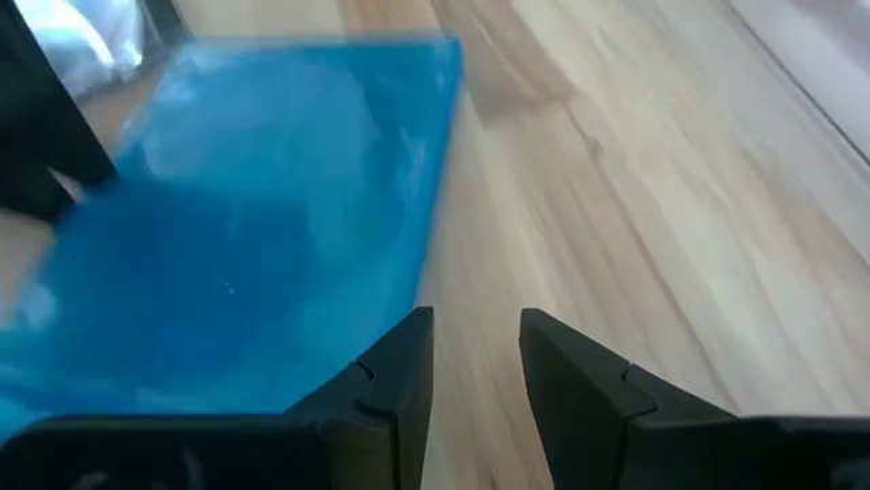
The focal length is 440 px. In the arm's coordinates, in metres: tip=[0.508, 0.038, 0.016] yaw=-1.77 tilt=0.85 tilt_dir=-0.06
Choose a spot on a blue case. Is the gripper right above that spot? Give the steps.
Blue case: pixel (224, 279)
Where the gripper would land: (485, 350)
Gap right in the picture ≈ -0.088 m
Gap up in the picture ≈ 0.026 m
Picture right, in the arm's axes = (cos(yaw), sin(yaw)) = (cos(-1.77), sin(-1.77)) = (-0.198, -0.980)
Picture up, in the arm's axes = (-sin(yaw), cos(yaw)) = (0.980, -0.198)
Move = gap right × picture right + gap up × picture up = -0.088 × (-0.198, -0.980) + 0.026 × (0.980, -0.198) = (0.043, 0.081) m
Target = tip + move = (0.508, 0.038) + (0.043, 0.081) = (0.551, 0.119) m
Distance to move = √(0.043² + 0.081²) = 0.092 m
Lined up (within 0.02 m)? 0.092 ≥ 0.02, so no
